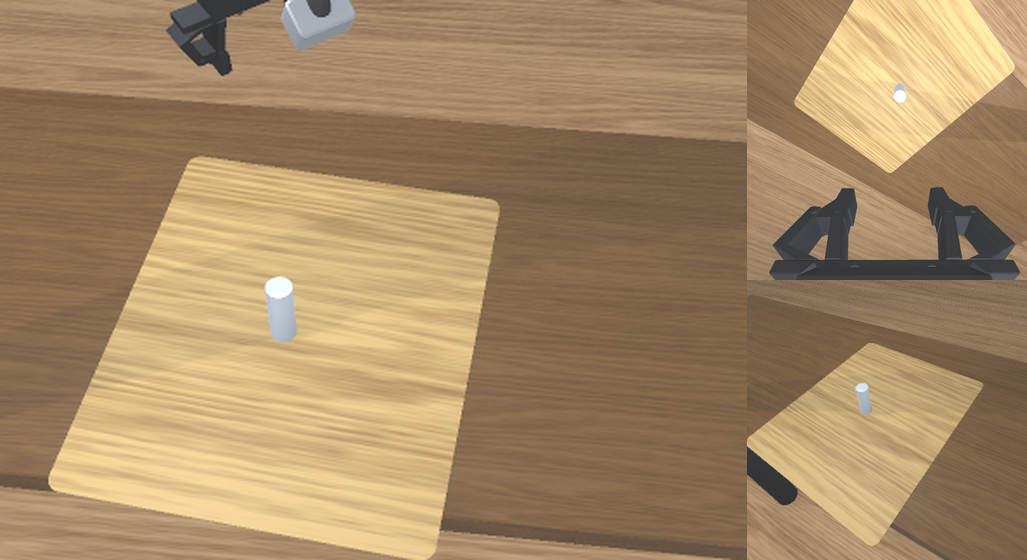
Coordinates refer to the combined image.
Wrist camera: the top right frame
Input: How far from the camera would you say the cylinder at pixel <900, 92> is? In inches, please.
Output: Roughly 14.2 inches from the viewpoint.
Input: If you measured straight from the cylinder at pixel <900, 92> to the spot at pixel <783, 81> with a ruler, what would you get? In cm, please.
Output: The distance is about 30.1 centimetres.
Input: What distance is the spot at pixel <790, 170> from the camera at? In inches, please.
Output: Approximately 54.4 inches.
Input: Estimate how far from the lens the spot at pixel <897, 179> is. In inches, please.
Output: I'd say 22.5 inches.
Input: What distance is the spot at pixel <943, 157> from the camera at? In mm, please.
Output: Estimated at 516 millimetres.
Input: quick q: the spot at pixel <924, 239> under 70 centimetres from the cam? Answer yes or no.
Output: No
